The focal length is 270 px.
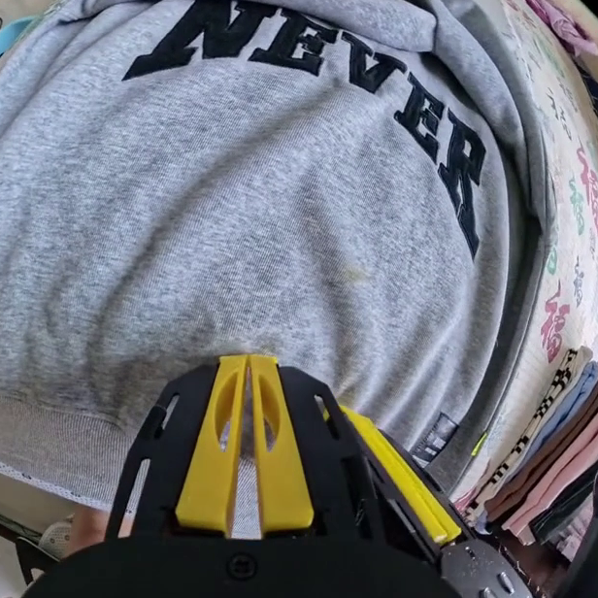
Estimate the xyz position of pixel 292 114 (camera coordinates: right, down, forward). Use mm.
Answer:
(1, -127, 167)

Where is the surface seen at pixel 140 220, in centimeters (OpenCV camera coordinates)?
(-9.1, -5.0, 14.2)

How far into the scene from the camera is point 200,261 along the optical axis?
15.0 cm

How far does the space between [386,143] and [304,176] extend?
8.0 cm

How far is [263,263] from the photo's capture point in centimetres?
16.5

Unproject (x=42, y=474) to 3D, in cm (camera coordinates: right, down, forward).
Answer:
(-20.0, 13.0, 11.8)

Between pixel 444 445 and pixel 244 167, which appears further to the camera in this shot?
pixel 444 445

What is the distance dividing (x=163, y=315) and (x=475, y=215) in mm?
275

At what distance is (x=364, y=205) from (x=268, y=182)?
0.070 m

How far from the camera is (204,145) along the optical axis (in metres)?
0.154

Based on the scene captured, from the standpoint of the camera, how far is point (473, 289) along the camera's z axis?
0.238 m

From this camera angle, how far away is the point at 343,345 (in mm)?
182

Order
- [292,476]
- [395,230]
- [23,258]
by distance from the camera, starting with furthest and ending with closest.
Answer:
[395,230]
[23,258]
[292,476]

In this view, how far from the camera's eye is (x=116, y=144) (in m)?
0.134

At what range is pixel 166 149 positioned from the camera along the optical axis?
14.6cm

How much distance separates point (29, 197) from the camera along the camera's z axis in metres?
0.116

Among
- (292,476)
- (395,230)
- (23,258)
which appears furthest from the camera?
(395,230)

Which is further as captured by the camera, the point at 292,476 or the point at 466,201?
the point at 466,201

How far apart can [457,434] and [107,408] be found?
1.084 ft

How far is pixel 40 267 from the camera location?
121 millimetres

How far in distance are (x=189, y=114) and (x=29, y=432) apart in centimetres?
25.1

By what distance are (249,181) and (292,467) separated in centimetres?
15.2

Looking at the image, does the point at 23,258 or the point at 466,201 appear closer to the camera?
the point at 23,258
